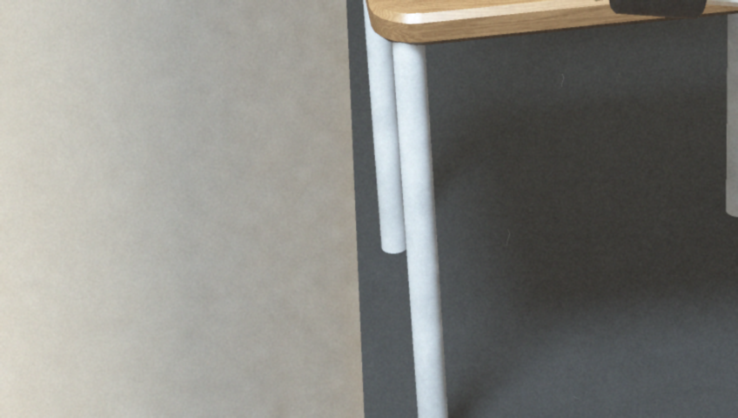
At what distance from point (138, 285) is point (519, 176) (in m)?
2.333

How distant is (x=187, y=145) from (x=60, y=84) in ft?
0.075

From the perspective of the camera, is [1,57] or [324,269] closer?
[1,57]

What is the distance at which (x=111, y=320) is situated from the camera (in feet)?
1.309

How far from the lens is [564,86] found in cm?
290.6

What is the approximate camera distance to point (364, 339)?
2.446m

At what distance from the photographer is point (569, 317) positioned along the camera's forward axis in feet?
8.057

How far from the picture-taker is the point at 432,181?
2123 mm

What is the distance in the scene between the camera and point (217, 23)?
38.1 centimetres

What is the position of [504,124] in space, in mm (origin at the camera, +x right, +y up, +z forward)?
(160, 99, 2830)

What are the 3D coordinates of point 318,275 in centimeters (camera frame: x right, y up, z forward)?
(-0.9, -1.2, 41.5)

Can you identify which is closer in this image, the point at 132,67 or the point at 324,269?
the point at 132,67

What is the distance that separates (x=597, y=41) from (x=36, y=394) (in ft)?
8.638

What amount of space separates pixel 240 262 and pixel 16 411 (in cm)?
4.9

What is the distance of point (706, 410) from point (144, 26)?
196.4cm

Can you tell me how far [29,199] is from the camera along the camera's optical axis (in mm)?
392

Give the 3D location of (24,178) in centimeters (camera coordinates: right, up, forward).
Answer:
(-5.6, 0.5, 39.0)

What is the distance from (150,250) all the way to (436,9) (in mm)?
1657

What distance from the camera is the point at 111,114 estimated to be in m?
0.382

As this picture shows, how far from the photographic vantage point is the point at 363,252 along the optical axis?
8.521 feet
